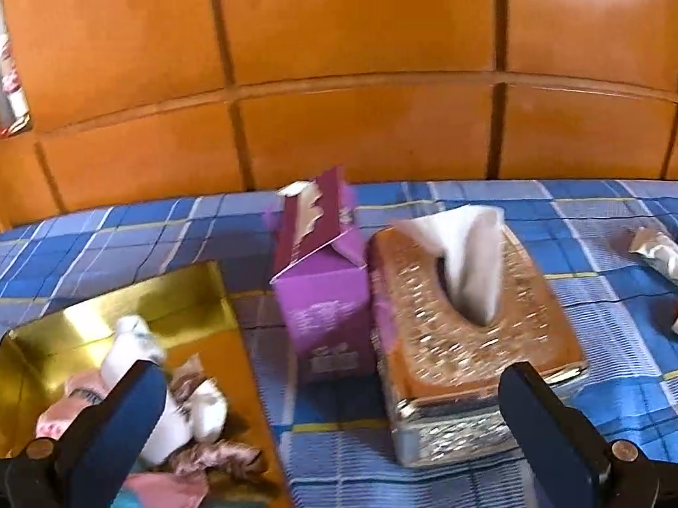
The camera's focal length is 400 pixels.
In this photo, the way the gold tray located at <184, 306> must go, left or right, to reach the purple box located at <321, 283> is right.
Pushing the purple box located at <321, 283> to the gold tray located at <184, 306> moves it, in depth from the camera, farther
